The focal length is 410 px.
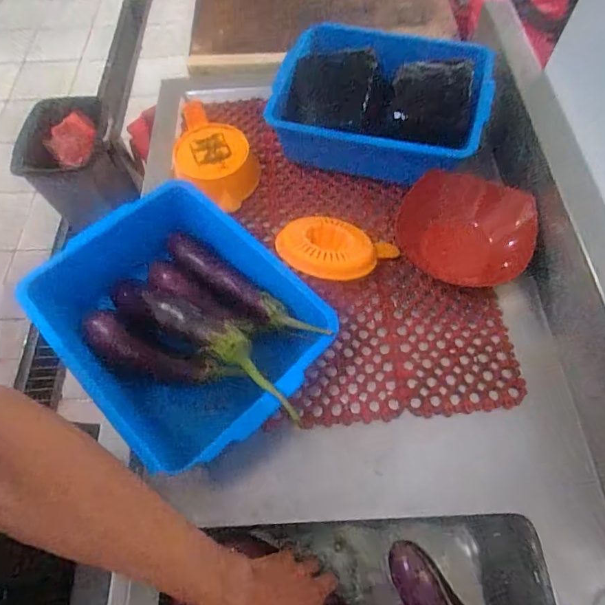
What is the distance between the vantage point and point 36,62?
2.214 metres

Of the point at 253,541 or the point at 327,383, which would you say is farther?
the point at 327,383

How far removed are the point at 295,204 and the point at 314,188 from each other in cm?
3.9

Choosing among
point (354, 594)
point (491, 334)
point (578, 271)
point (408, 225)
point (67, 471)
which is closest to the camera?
point (67, 471)

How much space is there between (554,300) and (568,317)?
1.08 inches

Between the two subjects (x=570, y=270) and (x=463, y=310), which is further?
(x=463, y=310)

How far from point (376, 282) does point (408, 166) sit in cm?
18.3

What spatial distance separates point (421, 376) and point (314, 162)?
36.0 cm

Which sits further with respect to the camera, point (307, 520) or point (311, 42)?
point (311, 42)

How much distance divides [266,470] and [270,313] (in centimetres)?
18.1

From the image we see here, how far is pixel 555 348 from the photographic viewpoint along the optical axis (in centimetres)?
48.5

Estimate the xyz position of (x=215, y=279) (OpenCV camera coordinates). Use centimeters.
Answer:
(-11.2, -3.0, 53.3)

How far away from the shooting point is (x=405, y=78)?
607 millimetres

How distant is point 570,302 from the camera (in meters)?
0.486

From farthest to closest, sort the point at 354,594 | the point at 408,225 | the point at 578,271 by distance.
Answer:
1. the point at 408,225
2. the point at 578,271
3. the point at 354,594

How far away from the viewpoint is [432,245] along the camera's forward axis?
0.588 metres

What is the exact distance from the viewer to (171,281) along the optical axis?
53.7cm

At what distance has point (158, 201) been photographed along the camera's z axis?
0.522 metres

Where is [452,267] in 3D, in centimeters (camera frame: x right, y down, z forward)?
(20.6, -4.8, 57.1)

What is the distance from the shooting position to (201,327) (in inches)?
17.07

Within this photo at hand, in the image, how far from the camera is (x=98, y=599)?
0.425 metres

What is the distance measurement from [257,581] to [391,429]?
21.0 cm

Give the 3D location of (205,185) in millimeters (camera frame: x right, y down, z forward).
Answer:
(-143, -172, 612)
